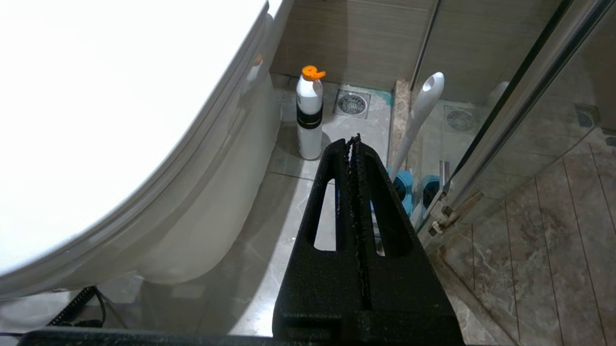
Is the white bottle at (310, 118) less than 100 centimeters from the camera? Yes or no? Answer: yes
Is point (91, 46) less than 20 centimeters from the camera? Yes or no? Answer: no
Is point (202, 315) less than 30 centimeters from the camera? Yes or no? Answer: no
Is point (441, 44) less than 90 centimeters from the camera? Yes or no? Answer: yes
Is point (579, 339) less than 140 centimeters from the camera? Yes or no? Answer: yes
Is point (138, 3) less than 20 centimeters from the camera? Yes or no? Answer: no
